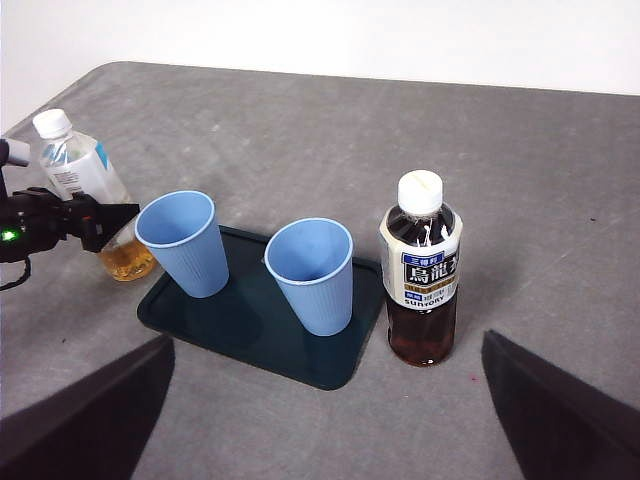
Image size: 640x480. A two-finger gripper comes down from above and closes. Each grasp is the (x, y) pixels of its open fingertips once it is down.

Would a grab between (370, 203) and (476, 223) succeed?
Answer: Yes

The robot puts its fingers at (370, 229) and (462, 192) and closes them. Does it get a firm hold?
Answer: Yes

